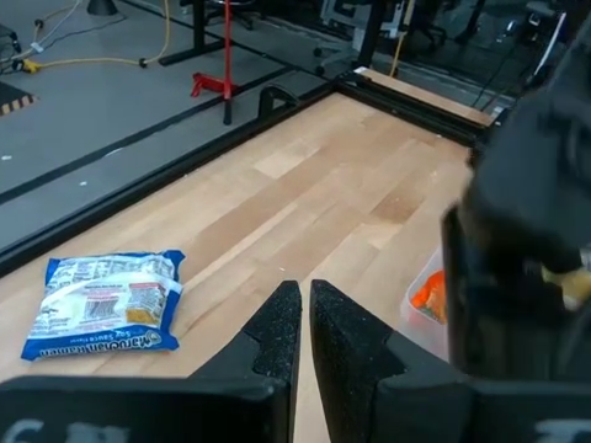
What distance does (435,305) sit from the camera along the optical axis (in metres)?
0.388

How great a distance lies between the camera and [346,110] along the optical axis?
31.19 inches

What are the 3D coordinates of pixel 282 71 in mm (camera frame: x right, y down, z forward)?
(-97, -1043, 2788)

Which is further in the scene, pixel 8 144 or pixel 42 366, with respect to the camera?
pixel 8 144

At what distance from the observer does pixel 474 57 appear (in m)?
3.410

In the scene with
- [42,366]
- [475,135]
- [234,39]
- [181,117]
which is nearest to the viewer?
[42,366]

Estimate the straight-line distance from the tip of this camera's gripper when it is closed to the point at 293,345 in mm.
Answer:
40

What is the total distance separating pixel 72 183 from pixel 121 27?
1867 mm

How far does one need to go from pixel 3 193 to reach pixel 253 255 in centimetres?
151.6

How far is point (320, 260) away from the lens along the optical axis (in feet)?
1.589

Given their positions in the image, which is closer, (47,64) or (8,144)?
(8,144)

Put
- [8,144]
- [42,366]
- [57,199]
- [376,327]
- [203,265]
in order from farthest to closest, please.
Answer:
1. [8,144]
2. [57,199]
3. [203,265]
4. [42,366]
5. [376,327]

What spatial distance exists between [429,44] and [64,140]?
10.028 ft

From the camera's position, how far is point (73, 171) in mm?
1651

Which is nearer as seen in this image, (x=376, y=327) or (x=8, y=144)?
(x=376, y=327)

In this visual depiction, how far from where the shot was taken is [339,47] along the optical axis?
10.060ft

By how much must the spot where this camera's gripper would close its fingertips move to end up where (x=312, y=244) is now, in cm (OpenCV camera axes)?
(1.8, 0.8, 39.2)

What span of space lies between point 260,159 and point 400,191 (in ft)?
0.721

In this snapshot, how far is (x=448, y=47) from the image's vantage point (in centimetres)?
354.6

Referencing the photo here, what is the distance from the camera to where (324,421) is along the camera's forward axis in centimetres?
34.2

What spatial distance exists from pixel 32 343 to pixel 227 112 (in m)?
2.019

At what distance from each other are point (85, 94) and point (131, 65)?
46.5cm

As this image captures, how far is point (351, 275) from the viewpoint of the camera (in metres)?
0.475

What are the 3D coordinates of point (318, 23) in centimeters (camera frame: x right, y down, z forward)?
(17.6, -159.4, 324.0)

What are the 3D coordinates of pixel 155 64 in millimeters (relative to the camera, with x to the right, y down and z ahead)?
(-920, -1030, 2550)

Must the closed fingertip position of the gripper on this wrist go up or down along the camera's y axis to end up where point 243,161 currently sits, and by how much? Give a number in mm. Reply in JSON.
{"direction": "up", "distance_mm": 112}

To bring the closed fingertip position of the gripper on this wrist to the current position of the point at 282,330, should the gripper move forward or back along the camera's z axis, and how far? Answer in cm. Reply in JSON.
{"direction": "back", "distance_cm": 3.6}
